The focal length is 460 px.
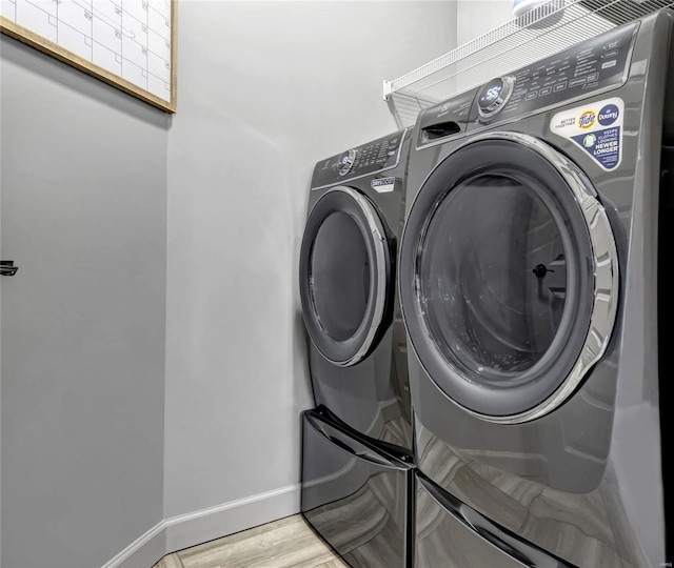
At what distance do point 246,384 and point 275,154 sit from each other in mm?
848

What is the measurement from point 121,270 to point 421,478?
98 centimetres

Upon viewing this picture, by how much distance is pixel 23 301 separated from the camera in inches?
40.2

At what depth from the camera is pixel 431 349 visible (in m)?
1.07

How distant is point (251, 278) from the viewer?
164 cm

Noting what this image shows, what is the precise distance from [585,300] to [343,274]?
0.83 metres

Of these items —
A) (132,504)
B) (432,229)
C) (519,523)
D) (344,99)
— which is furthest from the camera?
(344,99)

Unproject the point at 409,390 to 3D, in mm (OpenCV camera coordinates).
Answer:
(194, 288, 1234)

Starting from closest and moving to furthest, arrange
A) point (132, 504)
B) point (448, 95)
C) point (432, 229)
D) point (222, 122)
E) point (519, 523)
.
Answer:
point (519, 523)
point (432, 229)
point (132, 504)
point (222, 122)
point (448, 95)

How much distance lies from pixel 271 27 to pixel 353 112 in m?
0.44

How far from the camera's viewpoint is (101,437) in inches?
48.2

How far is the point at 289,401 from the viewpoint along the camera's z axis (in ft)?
5.71

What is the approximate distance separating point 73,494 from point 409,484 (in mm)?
853

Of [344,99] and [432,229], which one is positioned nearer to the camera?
[432,229]

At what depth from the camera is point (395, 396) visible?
129 cm

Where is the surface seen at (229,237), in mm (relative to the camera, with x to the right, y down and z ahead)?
(-374, -162, 1588)

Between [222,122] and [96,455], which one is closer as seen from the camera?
[96,455]

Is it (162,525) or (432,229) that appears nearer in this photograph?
(432,229)

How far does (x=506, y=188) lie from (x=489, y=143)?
0.33 feet

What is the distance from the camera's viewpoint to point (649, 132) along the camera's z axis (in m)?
0.73

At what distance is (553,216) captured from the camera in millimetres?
851

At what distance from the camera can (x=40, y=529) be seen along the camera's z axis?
3.49 feet

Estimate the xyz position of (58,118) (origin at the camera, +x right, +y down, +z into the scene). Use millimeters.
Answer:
(-661, -394, 1088)
